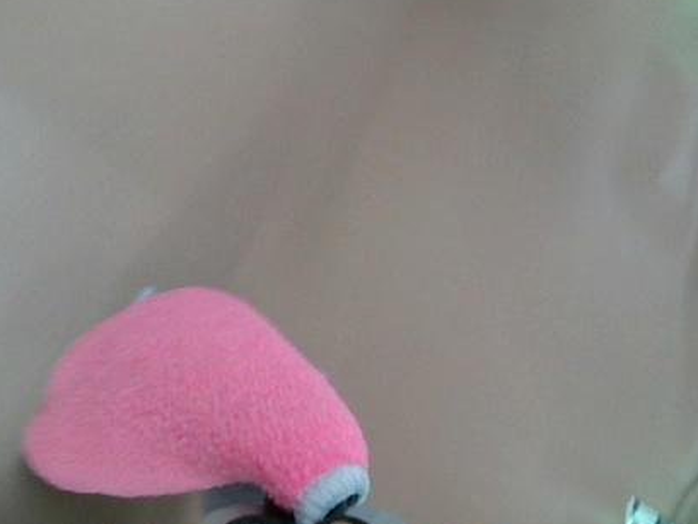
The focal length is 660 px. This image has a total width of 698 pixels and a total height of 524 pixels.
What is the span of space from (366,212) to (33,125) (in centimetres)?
24.4

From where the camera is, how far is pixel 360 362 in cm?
49.9

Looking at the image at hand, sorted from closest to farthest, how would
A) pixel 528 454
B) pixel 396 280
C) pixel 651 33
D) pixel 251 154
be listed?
pixel 251 154, pixel 396 280, pixel 528 454, pixel 651 33

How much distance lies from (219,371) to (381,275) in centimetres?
35.3

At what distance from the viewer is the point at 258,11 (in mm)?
499

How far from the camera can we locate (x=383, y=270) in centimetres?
52.3

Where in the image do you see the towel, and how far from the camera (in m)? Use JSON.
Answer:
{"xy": [186, 398], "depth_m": 0.177}

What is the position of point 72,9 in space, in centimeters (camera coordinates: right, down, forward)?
(-18.1, -16.5, 42.4)

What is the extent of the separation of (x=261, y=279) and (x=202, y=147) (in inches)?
3.96

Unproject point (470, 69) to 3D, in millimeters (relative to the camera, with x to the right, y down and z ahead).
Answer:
(114, -181, 611)

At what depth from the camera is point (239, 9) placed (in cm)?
49.0

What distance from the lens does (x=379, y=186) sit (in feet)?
1.753

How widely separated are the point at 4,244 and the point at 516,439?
1.383ft

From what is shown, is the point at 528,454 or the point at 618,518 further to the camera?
the point at 618,518

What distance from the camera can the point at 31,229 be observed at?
0.392 m

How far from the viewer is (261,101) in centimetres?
48.8

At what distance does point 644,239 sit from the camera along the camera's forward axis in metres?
0.713

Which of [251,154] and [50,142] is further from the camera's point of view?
[251,154]
